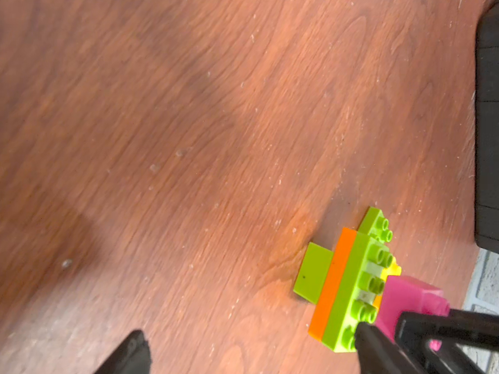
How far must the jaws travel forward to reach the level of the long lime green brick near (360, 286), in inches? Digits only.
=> 2.6
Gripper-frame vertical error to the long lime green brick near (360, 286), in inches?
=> 2.0 down
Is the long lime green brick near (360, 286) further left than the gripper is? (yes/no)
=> No
